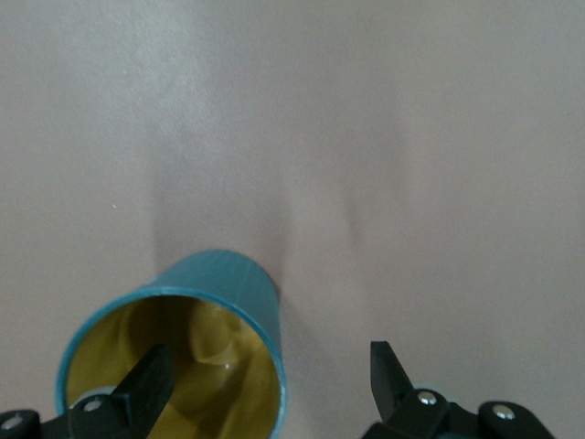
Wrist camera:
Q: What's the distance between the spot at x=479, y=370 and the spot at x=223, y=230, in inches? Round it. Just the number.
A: 7
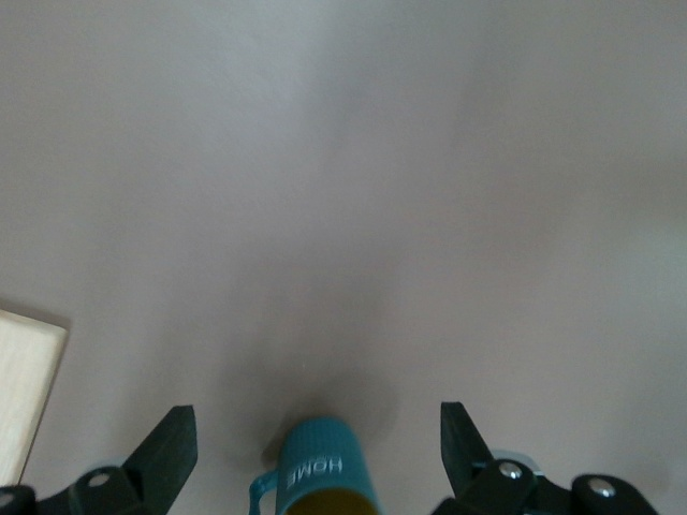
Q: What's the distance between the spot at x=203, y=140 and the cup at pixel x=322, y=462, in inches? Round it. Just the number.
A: 10
